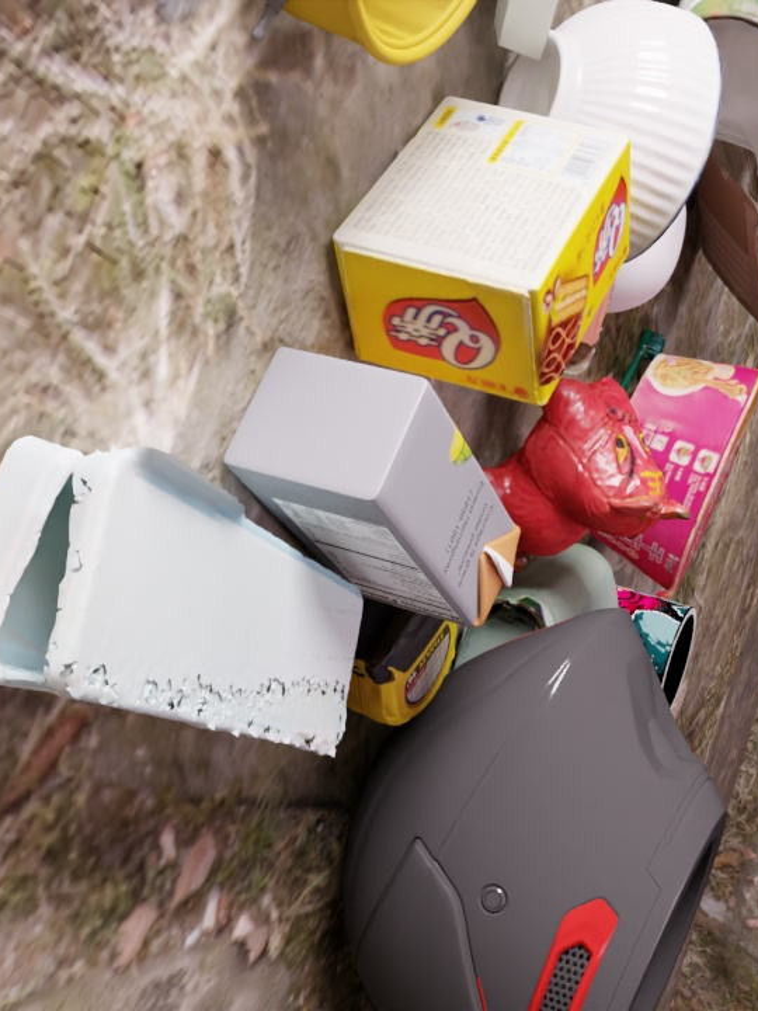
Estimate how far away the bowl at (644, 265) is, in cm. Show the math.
Edges: (607, 311), (685, 235)
Physical size ≈ 6.7 cm
Apparent size = √((685 - 607)² + (311 - 235)²) = 109 px
Focal length ≈ 1290 px
Depth = focal length · physical size / apparent size = 1290 · 6.7 / 109 = 79.3 cm
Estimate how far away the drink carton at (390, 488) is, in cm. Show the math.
Edges: (273, 357), (507, 583)
Physical size ≈ 12.4 cm
Apparent size = √((507 - 273)² + (583 - 357)²) = 325 px
Depth = focal length · physical size / apparent size = 1290 · 12.4 / 325 = 49.2 cm
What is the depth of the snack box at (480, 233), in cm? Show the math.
Edges: (338, 227), (608, 297)
Physical size ≈ 11.0 cm
Apparent size = √((608 - 338)² + (297 - 227)²) = 279 px
Depth = focal length · physical size / apparent size = 1290 · 11.0 / 279 = 50.9 cm
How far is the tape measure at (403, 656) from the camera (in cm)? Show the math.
Edges: (414, 613), (384, 725)
Physical size ≈ 5.3 cm
Apparent size = √((414 - 384)² + (725 - 613)²) = 116 px
Depth = focal length · physical size / apparent size = 1290 · 5.3 / 116 = 58.9 cm
